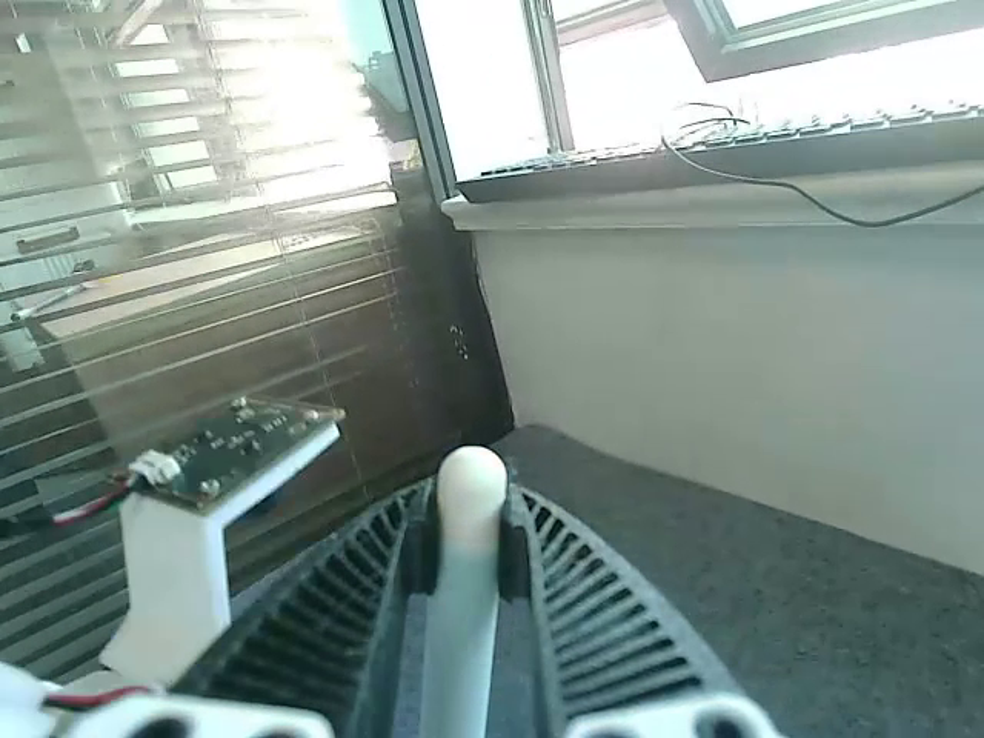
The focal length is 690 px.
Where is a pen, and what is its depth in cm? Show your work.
Pixel: (462, 600)
Edges: (434, 590), (498, 595)
Span in the image = sqrt((498 - 434)^2 + (595 - 590)^2) = 64 px
Physical span ≈ 1.2 cm
Distance from the camera = focal length * physical span / span in the image = 690 * 1.2 / 64 = 12.9 cm
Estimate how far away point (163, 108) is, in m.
0.62
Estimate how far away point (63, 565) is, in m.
0.63
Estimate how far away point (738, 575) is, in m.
0.52
